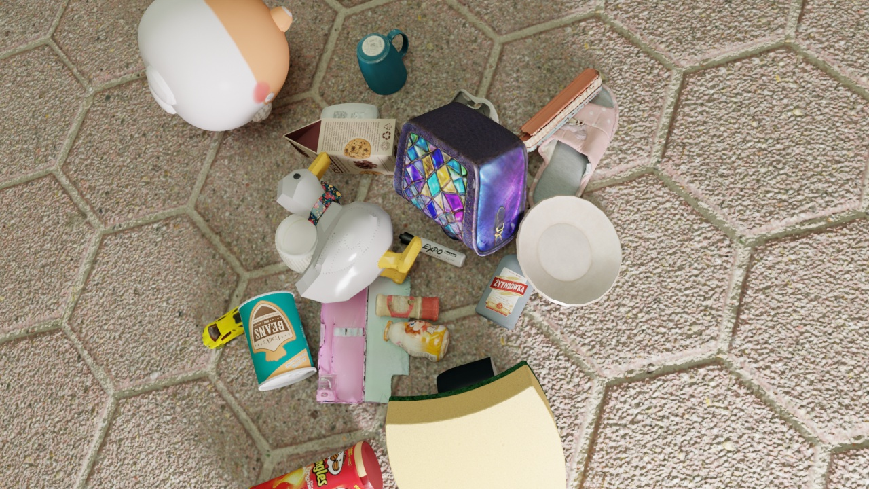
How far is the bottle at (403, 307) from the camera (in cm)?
106.8
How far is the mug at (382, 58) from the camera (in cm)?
117.5
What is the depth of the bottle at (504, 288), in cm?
105.5
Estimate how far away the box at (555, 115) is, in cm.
106.8
